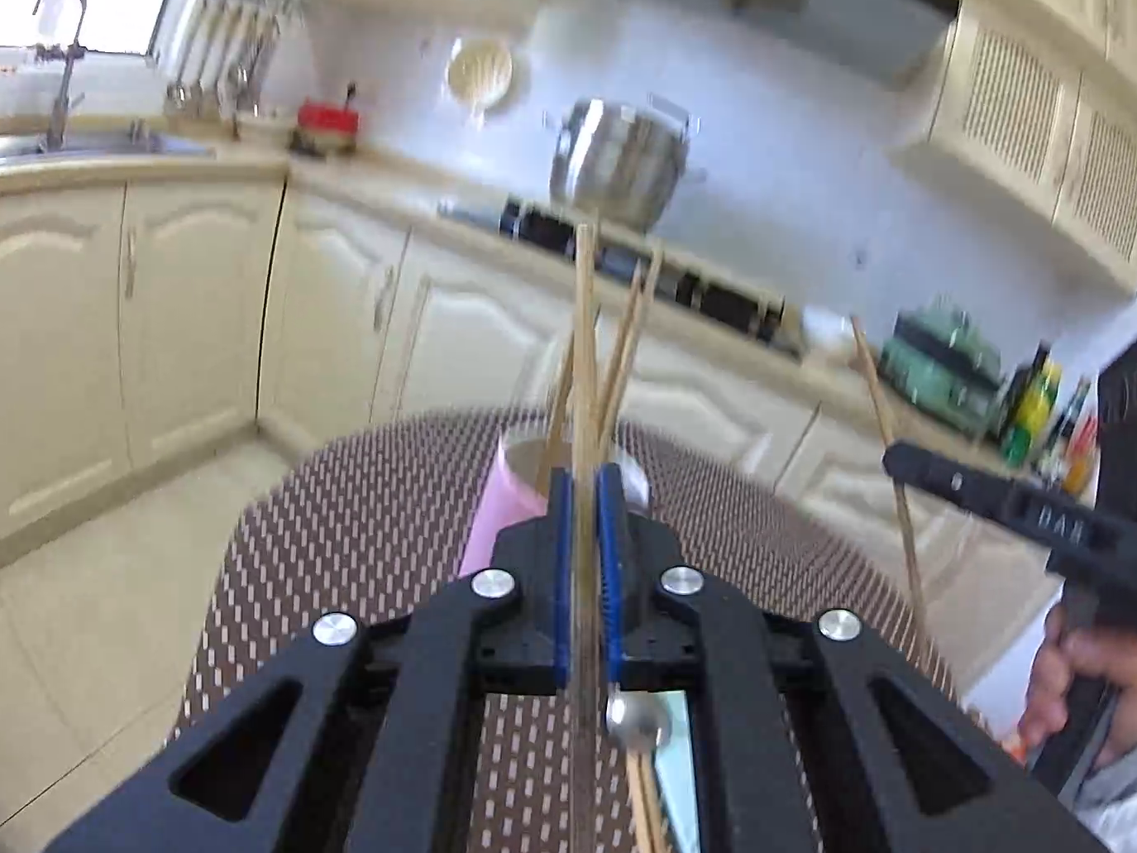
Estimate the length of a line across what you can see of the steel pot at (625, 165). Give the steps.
Real size ≈ 27.7 cm
Edge pixels: (554, 152), (681, 177)
Apparent size = √((681 - 554)² + (177 - 152)²) = 129 px
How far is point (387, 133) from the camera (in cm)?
154.4
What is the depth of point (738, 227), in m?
1.287
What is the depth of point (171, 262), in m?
0.782
